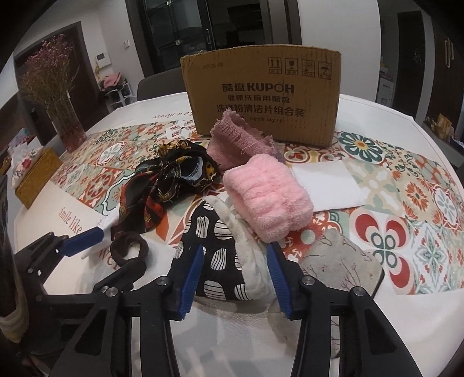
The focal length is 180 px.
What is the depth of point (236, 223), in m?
0.123
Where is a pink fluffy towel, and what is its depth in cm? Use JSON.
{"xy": [264, 192], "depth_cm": 14.3}
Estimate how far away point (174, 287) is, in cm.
7.5
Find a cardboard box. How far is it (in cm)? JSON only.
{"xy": [284, 88], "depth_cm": 19.3}
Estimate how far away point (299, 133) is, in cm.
23.7
